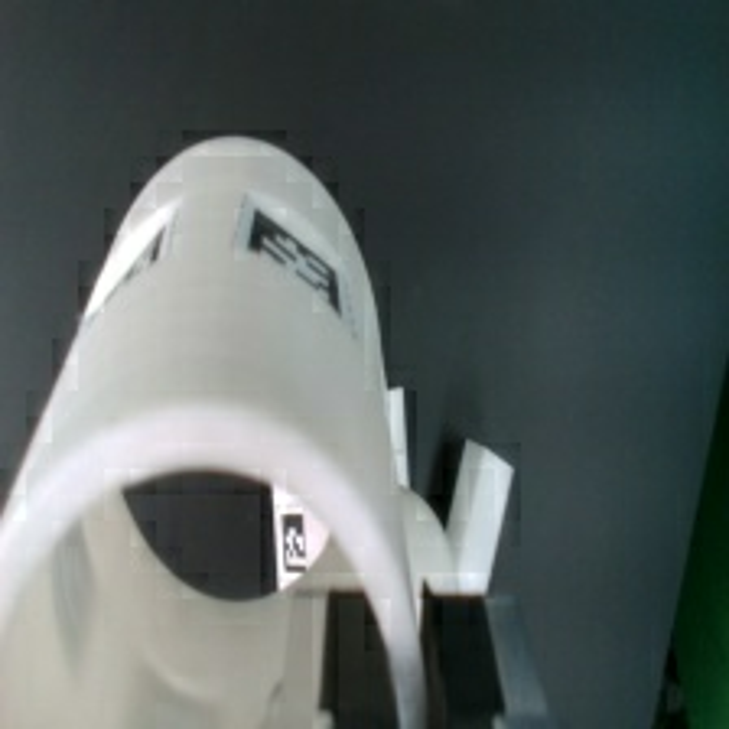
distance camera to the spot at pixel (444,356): 34.5 centimetres
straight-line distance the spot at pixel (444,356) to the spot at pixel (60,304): 23.4 centimetres
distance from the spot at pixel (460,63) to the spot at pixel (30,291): 27.5 centimetres
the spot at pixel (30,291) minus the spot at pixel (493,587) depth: -6.0 centimetres
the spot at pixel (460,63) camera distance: 34.5 centimetres
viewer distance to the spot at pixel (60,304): 29.8 centimetres
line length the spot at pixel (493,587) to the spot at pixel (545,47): 21.3 centimetres
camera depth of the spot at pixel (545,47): 35.7 centimetres
